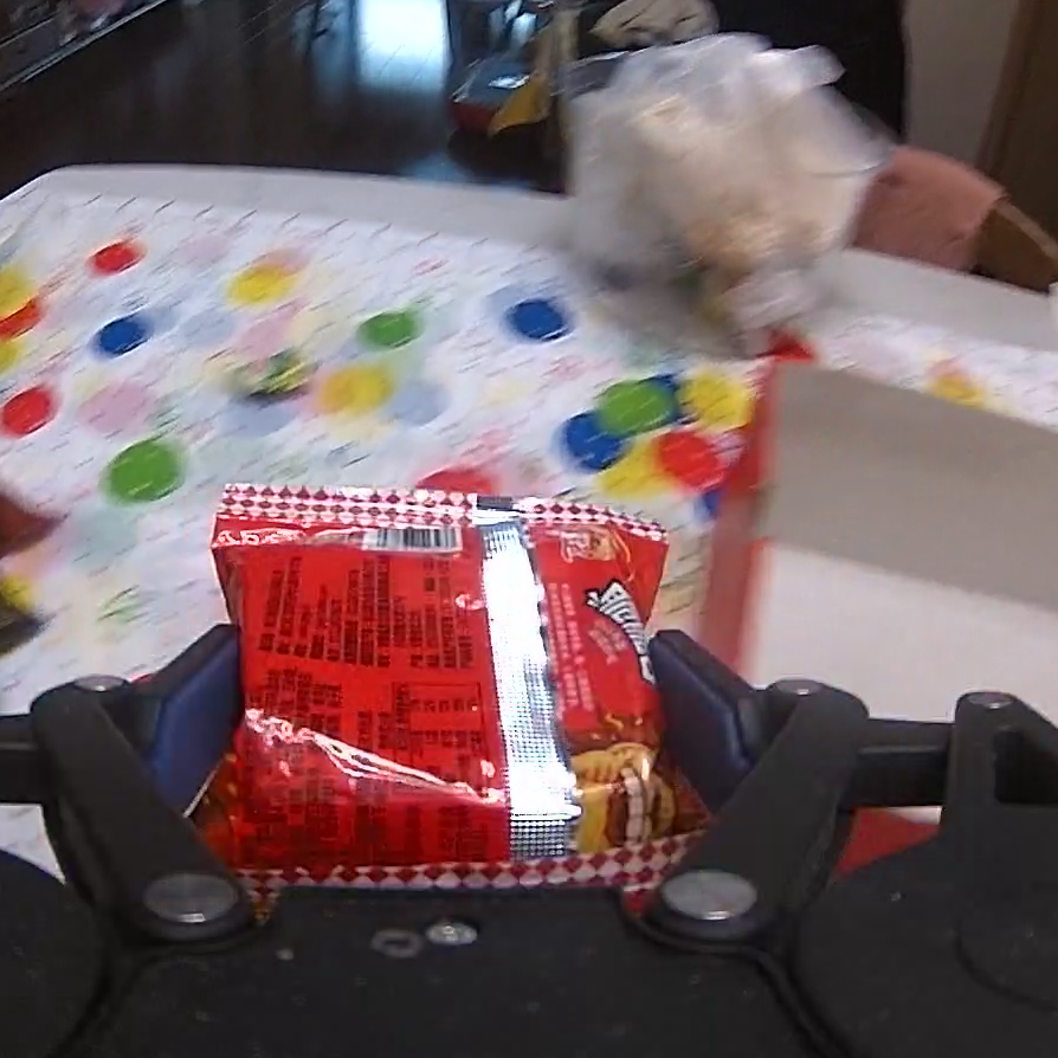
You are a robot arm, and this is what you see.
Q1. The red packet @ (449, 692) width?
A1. 61 mm.

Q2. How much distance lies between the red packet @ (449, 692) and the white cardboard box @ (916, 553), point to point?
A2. 371 mm.

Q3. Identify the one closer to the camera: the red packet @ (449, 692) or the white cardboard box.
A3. The red packet.

